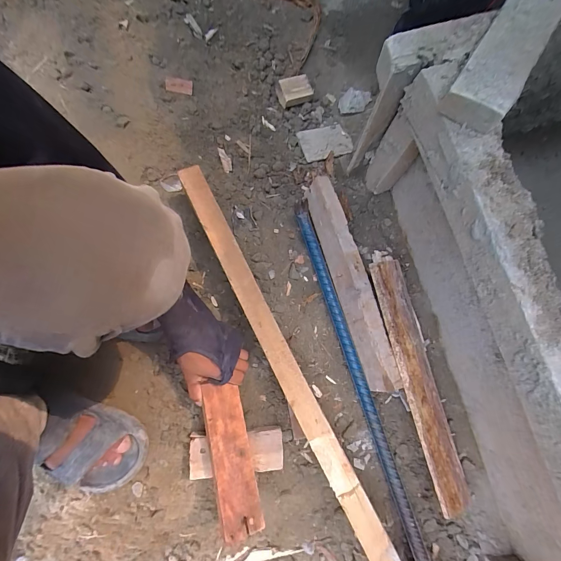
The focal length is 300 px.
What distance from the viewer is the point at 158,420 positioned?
0.515 meters

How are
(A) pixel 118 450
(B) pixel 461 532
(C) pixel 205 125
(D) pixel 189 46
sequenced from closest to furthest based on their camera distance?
1. (A) pixel 118 450
2. (B) pixel 461 532
3. (C) pixel 205 125
4. (D) pixel 189 46

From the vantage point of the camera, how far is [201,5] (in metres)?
0.839

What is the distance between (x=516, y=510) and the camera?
452mm

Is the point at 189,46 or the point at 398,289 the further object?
the point at 189,46

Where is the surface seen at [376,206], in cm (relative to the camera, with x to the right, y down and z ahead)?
(19.4, -14.9, 61.0)

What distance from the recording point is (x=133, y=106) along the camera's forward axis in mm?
661

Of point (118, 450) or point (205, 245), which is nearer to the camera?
point (118, 450)

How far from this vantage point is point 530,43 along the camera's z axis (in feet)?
1.139

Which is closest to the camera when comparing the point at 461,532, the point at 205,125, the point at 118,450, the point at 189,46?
the point at 118,450

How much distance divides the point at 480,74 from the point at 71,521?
0.890m

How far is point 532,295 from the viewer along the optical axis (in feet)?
1.019

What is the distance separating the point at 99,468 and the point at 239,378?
10.23 inches

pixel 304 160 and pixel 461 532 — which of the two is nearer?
pixel 461 532

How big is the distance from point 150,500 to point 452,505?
0.493 m

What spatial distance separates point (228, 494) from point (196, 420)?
0.128 metres

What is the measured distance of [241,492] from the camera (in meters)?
0.442

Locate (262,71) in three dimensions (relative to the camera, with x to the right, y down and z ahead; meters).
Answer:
(-0.049, -0.563, 0.813)

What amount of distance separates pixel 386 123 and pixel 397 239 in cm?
21.5

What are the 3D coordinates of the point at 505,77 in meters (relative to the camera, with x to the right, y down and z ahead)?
(0.242, -0.218, 0.325)

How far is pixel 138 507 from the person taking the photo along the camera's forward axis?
51.3cm

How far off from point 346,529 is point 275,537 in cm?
12.5

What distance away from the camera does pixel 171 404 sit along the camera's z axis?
52.4 cm
